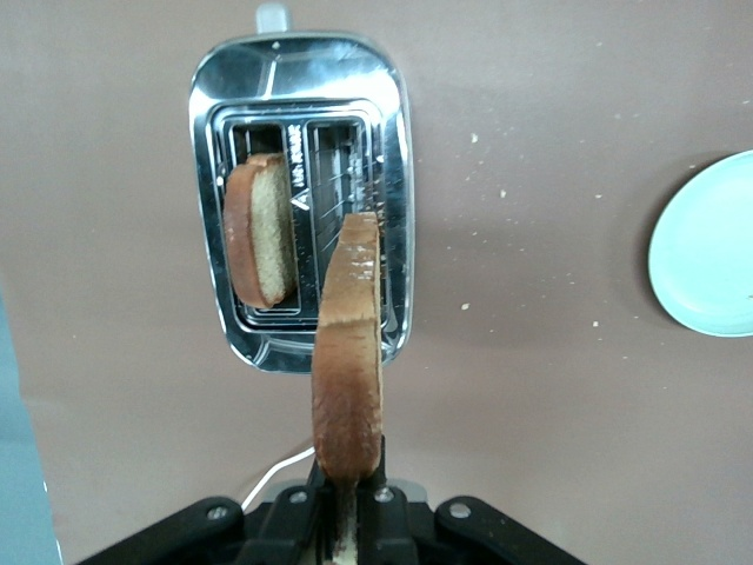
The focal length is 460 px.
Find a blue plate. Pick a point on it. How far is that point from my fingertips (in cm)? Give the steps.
Where the fingertips would meet: at (351, 460), depth ≈ 16.4 cm
Blue plate: at (701, 241), depth ≈ 48.1 cm
Ahead = object depth − fingertip depth = 48.1 − 16.4 = 31.7 cm
Right of the fingertips ≈ 35.3 cm
Down from the fingertips ≈ -11.1 cm
Distance = √(ahead² + right² + down²) = √(31.7² + 35.3² + (-11.1)²) = 48.7 cm
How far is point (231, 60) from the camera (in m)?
0.295
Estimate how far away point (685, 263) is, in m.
0.488
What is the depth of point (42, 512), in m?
0.684
